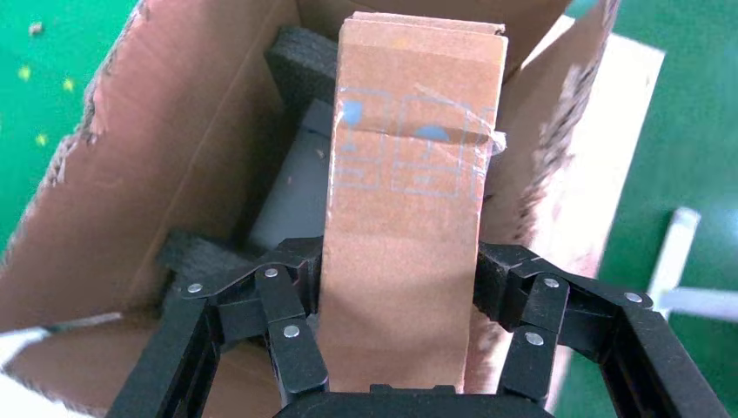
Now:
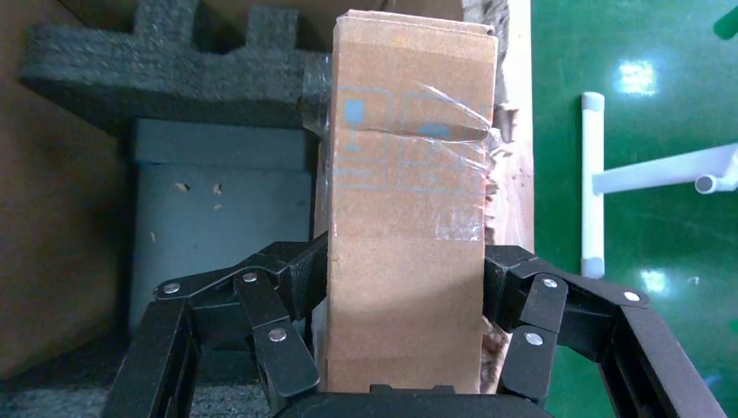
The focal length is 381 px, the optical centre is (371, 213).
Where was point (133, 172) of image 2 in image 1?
[293, 132]
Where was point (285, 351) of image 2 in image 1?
on the gripper
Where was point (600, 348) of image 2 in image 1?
on the gripper
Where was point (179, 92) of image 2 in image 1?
hidden
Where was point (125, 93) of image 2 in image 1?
[322, 78]
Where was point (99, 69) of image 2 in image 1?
[314, 58]
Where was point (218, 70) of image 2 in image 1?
hidden
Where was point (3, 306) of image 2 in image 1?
[199, 184]
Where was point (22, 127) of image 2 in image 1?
[252, 79]
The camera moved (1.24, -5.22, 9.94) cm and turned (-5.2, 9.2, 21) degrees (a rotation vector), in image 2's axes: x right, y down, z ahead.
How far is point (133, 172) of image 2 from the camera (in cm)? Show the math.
In image 1: (293, 132)
Lens distortion: small
With the camera's turn undone = (293, 132) rotated by (5.2, -9.2, -21) degrees = (193, 138)
Parallax in x = 193 − 133 = 60 px
Pixels from centre = 193 − 371 = -178 px
Depth = (focal length × move right − pixels from centre × move ahead) ÷ parallax = (381 × 1.24 − (-178) × 9.94) ÷ 60 = (472.44 − (-1769.32)) ÷ 60 = 2241.76 ÷ 60 = 37.4 cm
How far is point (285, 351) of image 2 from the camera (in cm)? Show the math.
In image 1: it moves with the camera, so can't triangulate
Depth by eye ≈ 8.2 cm
